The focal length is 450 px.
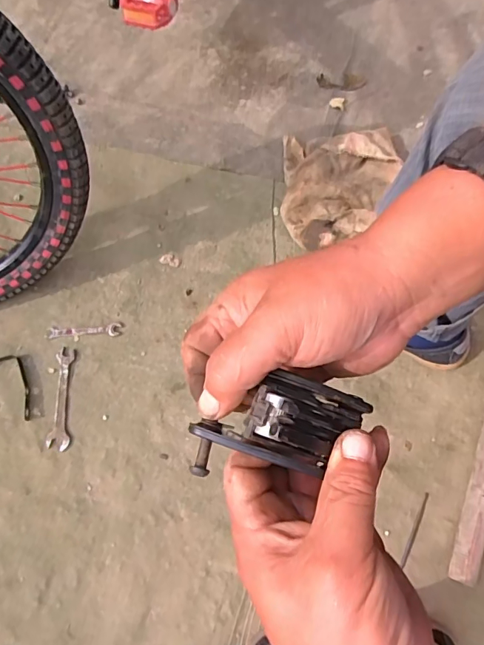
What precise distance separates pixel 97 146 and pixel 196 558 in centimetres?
70.4

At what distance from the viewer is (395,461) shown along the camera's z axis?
668 mm

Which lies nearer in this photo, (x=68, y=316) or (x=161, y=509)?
(x=161, y=509)

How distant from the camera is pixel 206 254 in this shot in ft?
2.48

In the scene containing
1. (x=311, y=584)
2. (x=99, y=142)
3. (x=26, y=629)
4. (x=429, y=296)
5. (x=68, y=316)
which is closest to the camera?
(x=311, y=584)

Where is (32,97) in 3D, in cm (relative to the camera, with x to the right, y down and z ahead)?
(-22.2, -24.0, 47.6)

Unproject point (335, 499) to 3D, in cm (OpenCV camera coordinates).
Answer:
(4.2, 7.9, 19.9)

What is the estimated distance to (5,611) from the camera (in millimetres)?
579

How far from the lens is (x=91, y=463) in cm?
64.0

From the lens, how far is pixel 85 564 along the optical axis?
1.970 feet

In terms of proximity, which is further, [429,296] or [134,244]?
[134,244]

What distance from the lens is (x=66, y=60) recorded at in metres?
0.88

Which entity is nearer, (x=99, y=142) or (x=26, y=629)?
(x=26, y=629)

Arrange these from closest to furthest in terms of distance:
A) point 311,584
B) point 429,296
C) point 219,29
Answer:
point 311,584
point 429,296
point 219,29

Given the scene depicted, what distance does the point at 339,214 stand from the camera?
71.9 cm

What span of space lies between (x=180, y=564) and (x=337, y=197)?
23.33 inches

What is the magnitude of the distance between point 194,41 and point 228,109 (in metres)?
0.18

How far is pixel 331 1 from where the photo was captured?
37.87 inches

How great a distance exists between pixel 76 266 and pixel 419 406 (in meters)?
0.59

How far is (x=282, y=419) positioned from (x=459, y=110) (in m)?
0.28

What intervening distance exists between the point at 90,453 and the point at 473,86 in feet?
2.02

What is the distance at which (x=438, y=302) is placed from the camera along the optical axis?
226mm

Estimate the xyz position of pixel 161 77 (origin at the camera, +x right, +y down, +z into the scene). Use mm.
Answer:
(-154, -470, 857)
